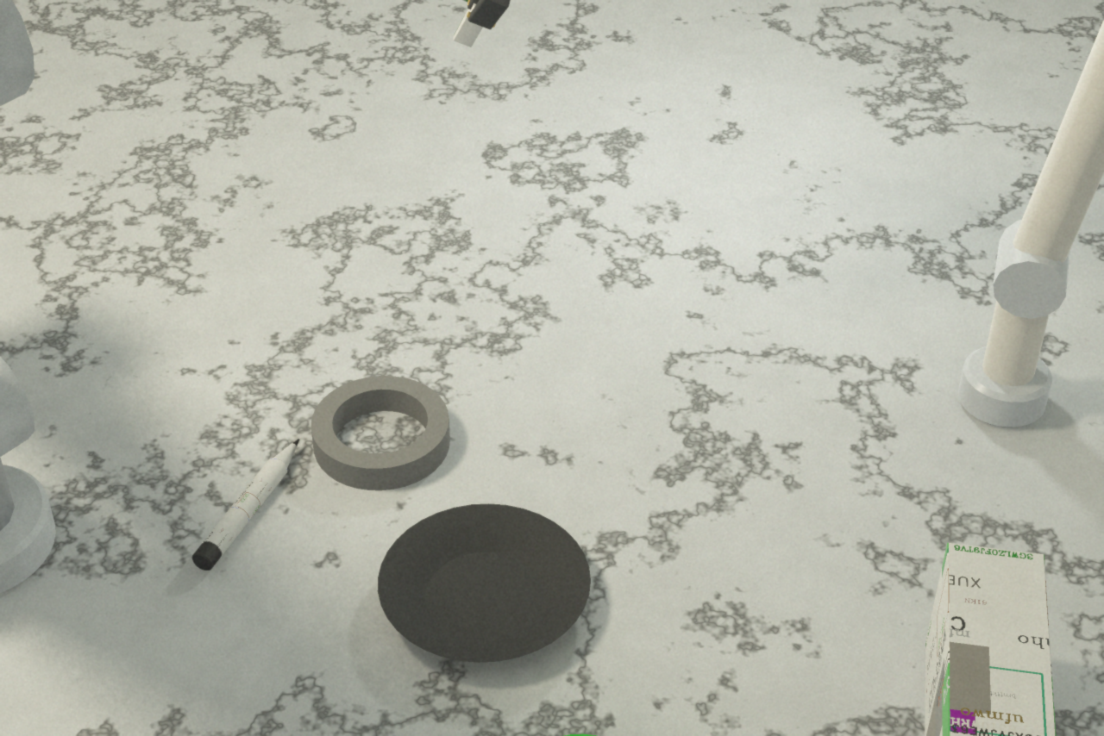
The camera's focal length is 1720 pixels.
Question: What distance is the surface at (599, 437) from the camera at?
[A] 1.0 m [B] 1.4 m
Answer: [B] 1.4 m

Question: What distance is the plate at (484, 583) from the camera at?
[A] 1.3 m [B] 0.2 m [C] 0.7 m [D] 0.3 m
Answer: [A] 1.3 m

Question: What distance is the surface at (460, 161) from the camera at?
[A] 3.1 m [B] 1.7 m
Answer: [B] 1.7 m

